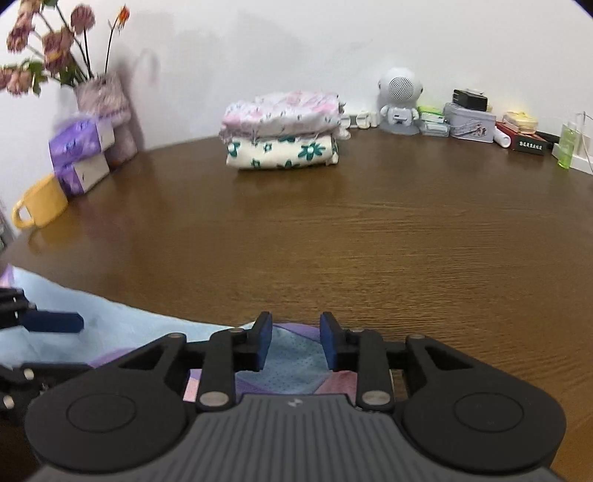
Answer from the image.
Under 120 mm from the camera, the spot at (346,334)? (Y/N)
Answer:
Y
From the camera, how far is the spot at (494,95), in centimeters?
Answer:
43.1 cm
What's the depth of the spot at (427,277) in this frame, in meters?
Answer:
0.202 m
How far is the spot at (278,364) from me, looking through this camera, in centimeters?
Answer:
15.2 cm
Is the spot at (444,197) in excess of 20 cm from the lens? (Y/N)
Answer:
Y
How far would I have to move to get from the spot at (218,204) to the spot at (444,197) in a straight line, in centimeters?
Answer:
27.1 cm
